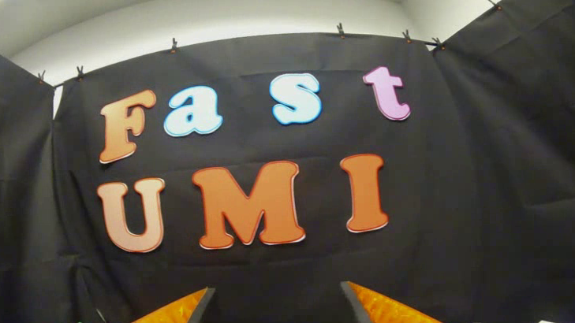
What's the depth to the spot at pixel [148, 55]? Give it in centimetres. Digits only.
114.7
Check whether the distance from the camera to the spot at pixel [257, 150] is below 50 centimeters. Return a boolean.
False
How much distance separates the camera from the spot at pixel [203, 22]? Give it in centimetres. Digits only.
129.3
